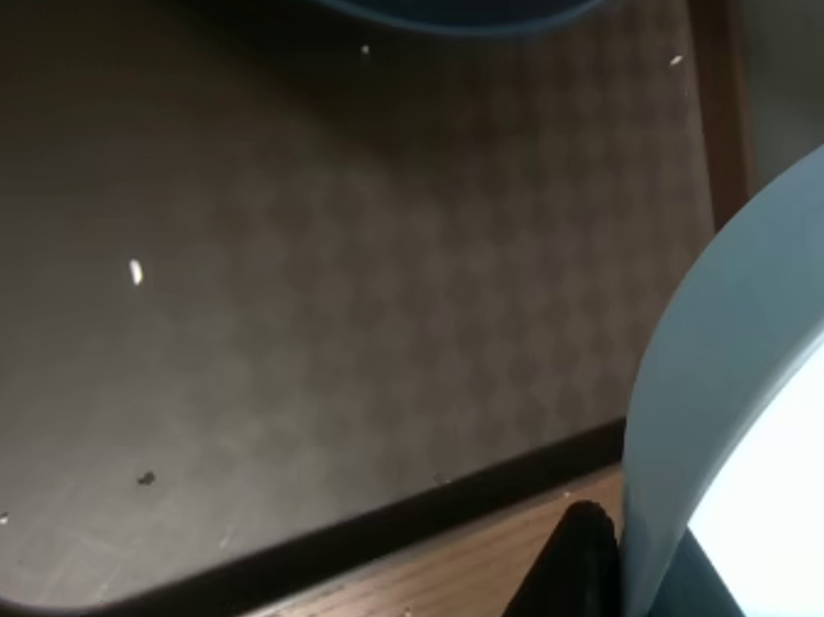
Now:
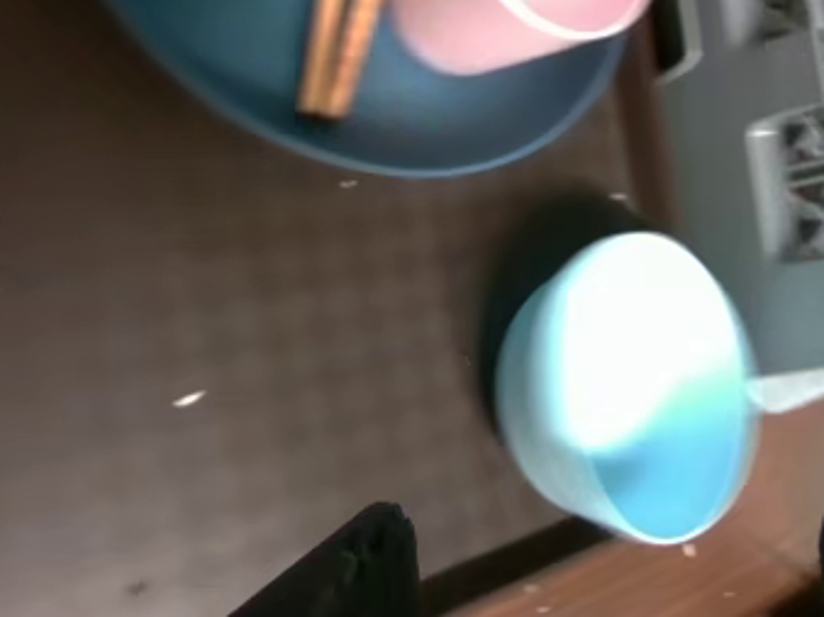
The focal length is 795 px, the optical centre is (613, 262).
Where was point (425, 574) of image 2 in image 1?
[452, 476]
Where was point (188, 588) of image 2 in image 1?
[201, 484]
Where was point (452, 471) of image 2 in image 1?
[485, 370]
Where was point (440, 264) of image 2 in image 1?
[476, 141]
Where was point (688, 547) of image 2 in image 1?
hidden
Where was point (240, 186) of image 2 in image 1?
[248, 41]
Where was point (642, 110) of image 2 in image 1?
out of view
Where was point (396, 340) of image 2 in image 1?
[426, 225]
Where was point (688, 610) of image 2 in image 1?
hidden
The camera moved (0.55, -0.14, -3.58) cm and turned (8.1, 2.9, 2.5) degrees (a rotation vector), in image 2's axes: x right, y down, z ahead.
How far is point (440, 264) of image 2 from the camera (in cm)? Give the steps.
Match in image 1: (476, 141)
Lens distortion: small
Without the rotation = (476, 141) rotated by (-8.1, -2.9, -2.5) degrees = (433, 261)
Shift in x = 433 - 440 = -7 px, too small to triangulate
Depth ~ 31.5 cm
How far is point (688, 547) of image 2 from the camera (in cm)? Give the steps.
Match in image 1: hidden, so can't triangulate
Depth ~ 38.5 cm
